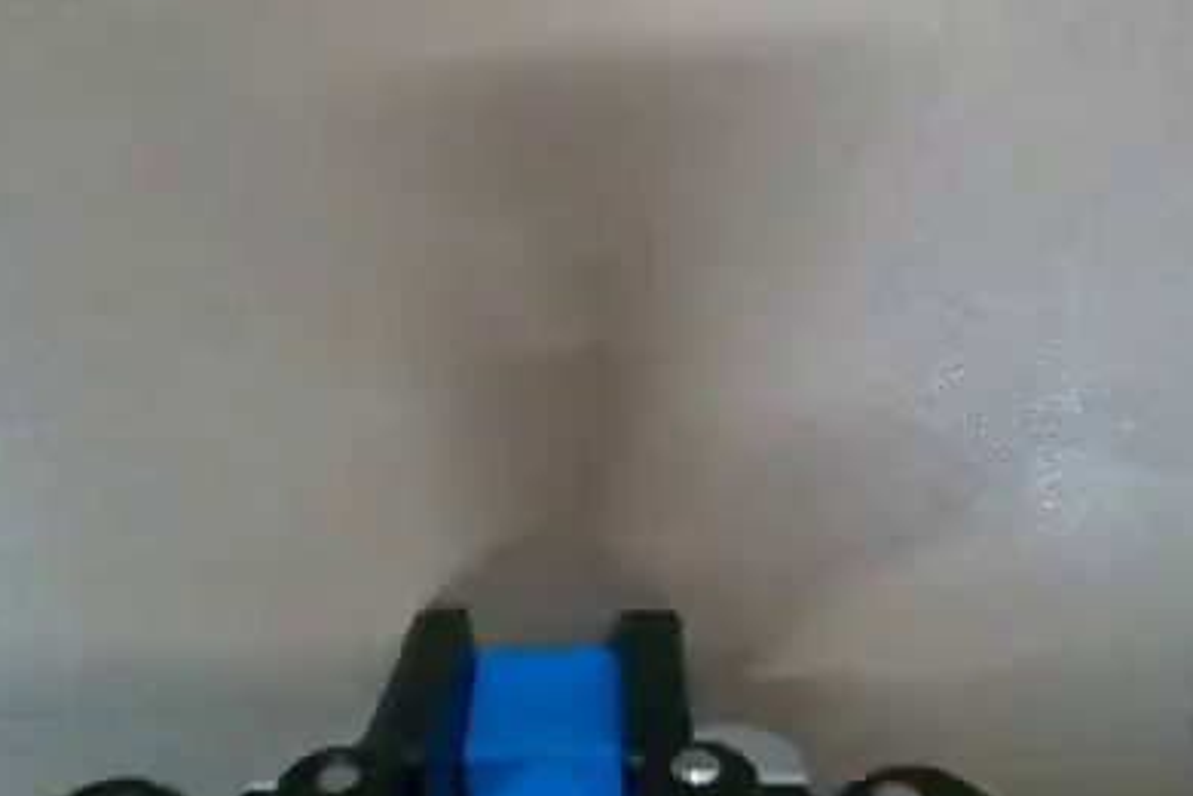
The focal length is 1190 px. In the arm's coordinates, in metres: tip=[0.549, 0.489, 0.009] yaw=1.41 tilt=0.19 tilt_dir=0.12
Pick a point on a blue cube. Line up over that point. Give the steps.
Blue cube: at (539, 785)
Spot straight below the gripper: (560, 662)
Error right in the image ≈ -0.001 m
Error up in the image ≈ 0.003 m
Image right, in the arm's axes = (cos(yaw), sin(yaw)) = (cos(1.41), sin(1.41)) = (0.160, 0.987)
Image up, in the arm's axes = (-sin(yaw), cos(yaw)) = (-0.987, 0.160)
Move = error right × image right + error up × image up = -0.001 × (0.160, 0.987) + 0.003 × (-0.987, 0.160) = (-0.003, -0.001) m
New position = tip + move = (0.549, 0.489) + (-0.003, -0.001) = (0.546, 0.488) m
Distance to move = √((-0.003)² + (-0.001)²) = 0.003 m
Lined up before the move (within 0.02 m)? 0.003 < 0.02, so yes
